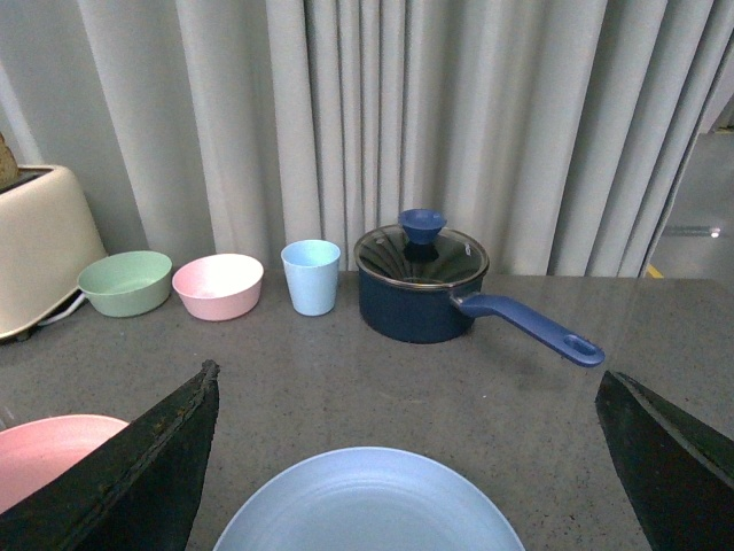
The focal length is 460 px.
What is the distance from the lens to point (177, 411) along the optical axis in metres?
0.082

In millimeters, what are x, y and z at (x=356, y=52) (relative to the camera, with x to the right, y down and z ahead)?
(-14, -277, 550)

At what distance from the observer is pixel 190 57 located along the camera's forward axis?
0.533m

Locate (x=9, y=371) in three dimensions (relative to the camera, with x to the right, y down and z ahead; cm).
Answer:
(-40.7, 10.3, 51.5)

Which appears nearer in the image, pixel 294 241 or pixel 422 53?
pixel 422 53

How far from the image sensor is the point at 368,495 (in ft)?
1.227

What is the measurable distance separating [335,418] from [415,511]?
0.127 metres

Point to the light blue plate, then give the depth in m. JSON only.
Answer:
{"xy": [369, 505], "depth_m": 0.368}

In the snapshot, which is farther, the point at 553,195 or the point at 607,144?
the point at 553,195

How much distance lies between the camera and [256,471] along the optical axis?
15.93 inches

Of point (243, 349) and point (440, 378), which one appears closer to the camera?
point (440, 378)

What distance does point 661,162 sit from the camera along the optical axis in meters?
0.617

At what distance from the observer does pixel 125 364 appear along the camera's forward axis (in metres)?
0.525

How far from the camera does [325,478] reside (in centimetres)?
37.5

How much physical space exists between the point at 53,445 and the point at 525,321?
0.451m

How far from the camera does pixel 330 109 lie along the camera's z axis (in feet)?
1.919

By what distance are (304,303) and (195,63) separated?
0.318 metres

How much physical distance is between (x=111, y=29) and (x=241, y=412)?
0.465 metres
